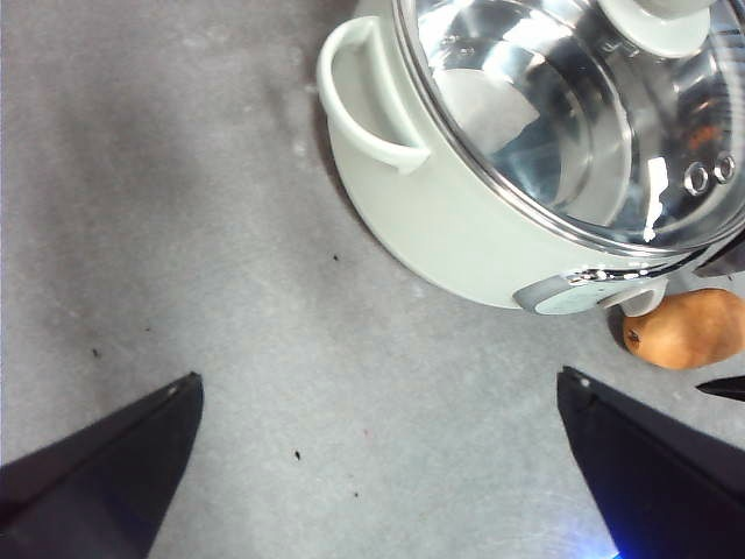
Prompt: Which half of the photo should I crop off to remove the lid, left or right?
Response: Right.

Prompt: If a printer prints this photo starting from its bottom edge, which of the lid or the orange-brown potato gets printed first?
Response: The orange-brown potato.

